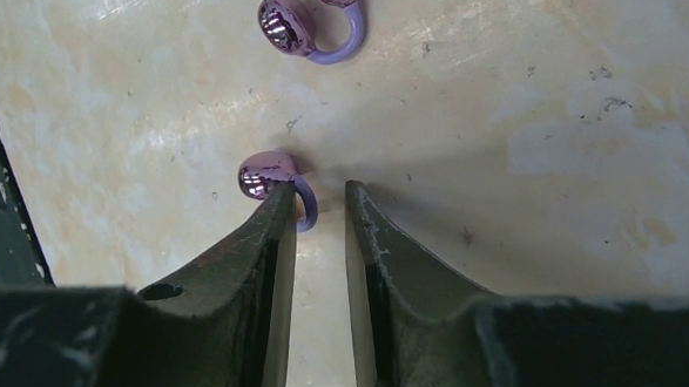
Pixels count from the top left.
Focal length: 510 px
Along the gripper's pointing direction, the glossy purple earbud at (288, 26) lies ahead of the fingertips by 2.6 cm.
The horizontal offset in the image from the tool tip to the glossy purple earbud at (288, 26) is 0.8 cm left.
